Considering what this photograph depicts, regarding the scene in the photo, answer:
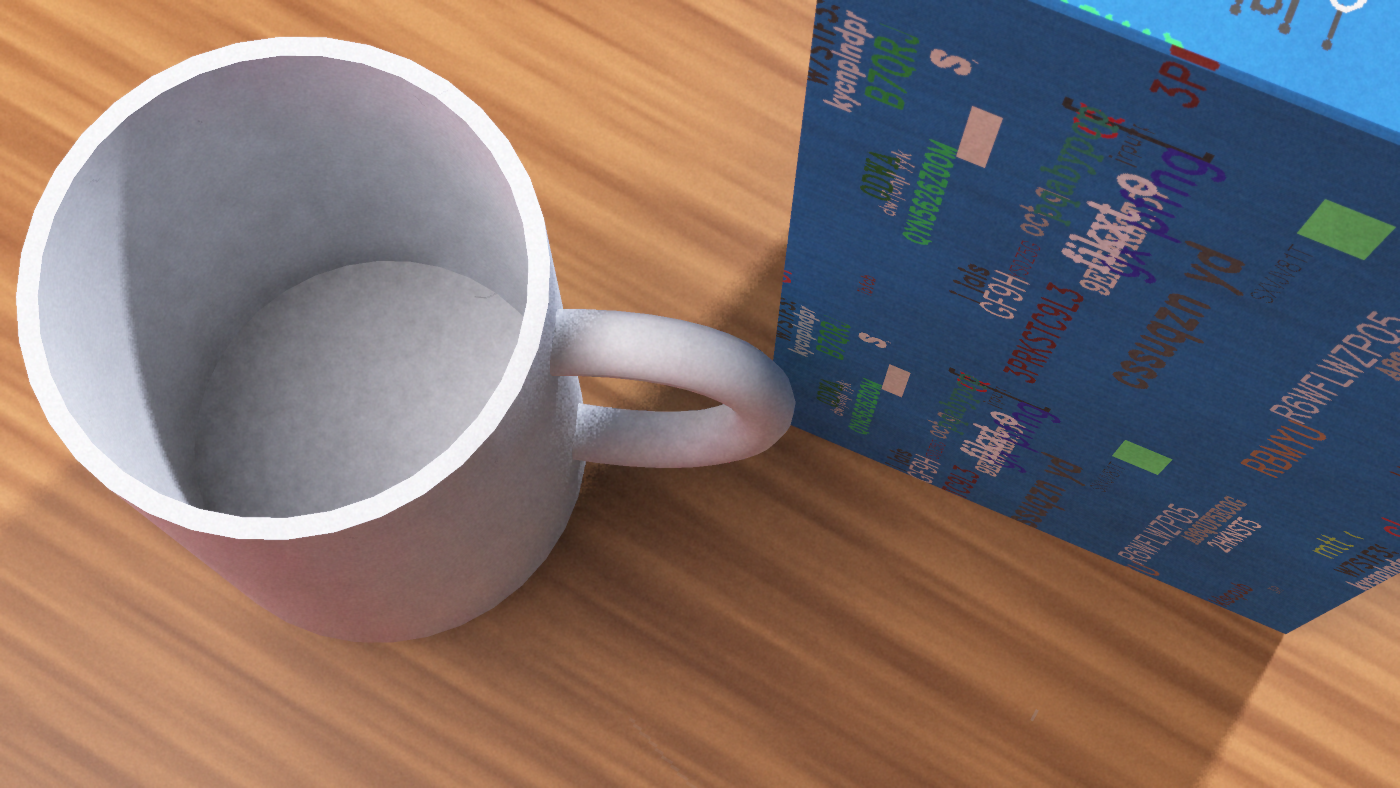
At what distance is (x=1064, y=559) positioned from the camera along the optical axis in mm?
354

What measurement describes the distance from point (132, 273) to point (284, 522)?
6.8 cm

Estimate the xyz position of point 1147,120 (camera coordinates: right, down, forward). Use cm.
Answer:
(4.6, -2.8, 19.7)

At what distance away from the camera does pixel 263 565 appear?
11.05 inches

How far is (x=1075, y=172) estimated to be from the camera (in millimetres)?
215

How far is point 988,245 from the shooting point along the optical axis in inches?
9.59

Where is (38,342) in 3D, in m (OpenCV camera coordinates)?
(-0.092, -0.007, 0.269)

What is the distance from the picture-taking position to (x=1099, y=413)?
0.929 ft

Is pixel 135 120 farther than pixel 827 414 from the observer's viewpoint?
No

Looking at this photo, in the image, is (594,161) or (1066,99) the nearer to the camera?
(1066,99)

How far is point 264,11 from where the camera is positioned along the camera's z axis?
384mm

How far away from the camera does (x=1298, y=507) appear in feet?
0.932

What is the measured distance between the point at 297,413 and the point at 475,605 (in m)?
0.051

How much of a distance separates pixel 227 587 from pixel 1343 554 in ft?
0.635

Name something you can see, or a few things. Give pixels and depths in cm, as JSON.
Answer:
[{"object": "mug", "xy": [344, 339], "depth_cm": 36.1}]

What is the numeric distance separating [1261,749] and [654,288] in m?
0.139

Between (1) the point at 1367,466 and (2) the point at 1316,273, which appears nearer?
(2) the point at 1316,273

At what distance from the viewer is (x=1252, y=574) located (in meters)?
0.324
